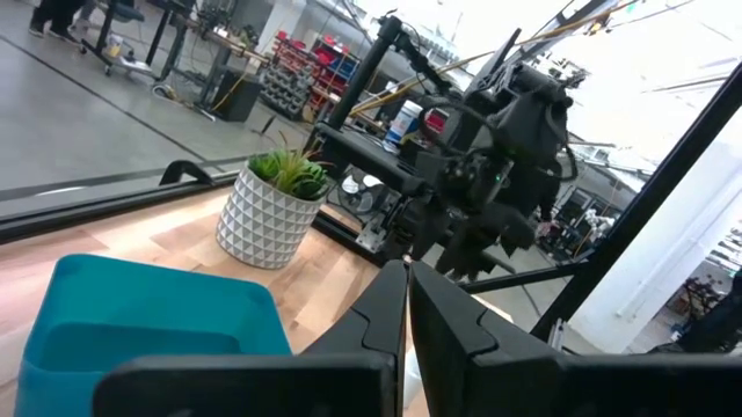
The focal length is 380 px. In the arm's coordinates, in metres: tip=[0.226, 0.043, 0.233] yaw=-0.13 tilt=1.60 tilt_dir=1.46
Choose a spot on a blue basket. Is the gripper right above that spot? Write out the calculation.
Blue basket: at (128, 311)
Going straight down, the gripper lands: below the picture
Error right in the picture ~ -0.147 m
Error up in the picture ~ 0.222 m
Picture right, in the arm's axes = (cos(yaw), sin(yaw)) = (cos(-0.13), sin(-0.13)) = (0.992, -0.130)
Picture up, in the arm's axes = (-sin(yaw), cos(yaw)) = (0.130, 0.992)
Move = error right * picture right + error up * picture up = -0.147 * (0.992, -0.130) + 0.222 * (0.130, 0.992) = (-0.117, 0.239) m
New position = tip + move = (0.226, 0.043) + (-0.117, 0.239) = (0.109, 0.282) m
Distance to move = sqrt((-0.117)**2 + 0.239**2) = 0.266 m
Lined up (within 0.02 m)? 0.266 >= 0.02, so no
